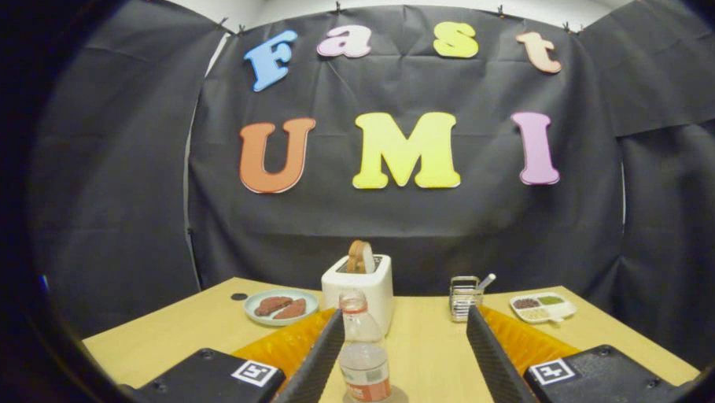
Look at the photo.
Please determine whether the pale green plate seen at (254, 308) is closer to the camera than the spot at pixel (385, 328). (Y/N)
N
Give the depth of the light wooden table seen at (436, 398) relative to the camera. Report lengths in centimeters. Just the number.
24.1
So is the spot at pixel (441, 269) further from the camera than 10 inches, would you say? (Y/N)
Y
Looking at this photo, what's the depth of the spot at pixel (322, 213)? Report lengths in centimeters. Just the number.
82.8
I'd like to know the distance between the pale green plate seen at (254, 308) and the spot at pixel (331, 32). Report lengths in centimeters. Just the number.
122.5
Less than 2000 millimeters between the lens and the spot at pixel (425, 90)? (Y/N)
Y
